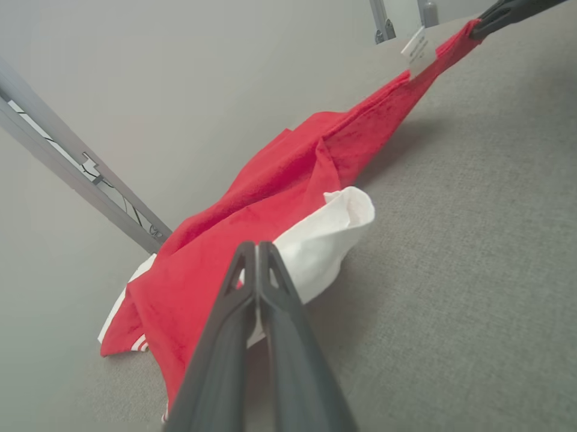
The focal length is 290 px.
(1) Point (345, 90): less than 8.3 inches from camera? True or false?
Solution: False
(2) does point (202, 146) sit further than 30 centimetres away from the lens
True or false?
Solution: True
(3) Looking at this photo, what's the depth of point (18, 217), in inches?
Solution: Point (18, 217) sits about 17 inches away.
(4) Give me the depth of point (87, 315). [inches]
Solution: Looks like 21 inches.
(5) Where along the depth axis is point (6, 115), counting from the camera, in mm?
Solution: I'd estimate 406 millimetres.
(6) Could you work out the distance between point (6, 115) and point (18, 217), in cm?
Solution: It's about 16 centimetres.
